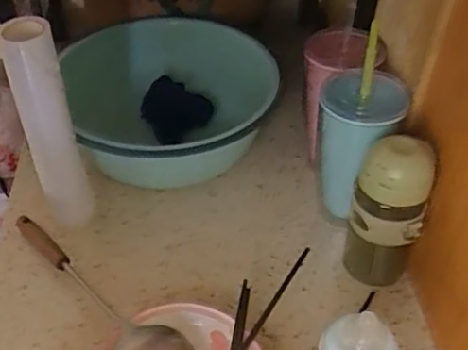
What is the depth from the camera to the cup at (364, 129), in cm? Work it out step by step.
Edge pixels: (399, 79), (325, 207)
Real span across the view ≈ 18.5 cm
Span in pixels = sqrt((399 - 325)^2 + (207 - 79)^2) = 148 px
Focal length ≈ 590 px
Depth = focal length * real span / span in pixels = 590 * 18.5 / 148 = 73.8 cm
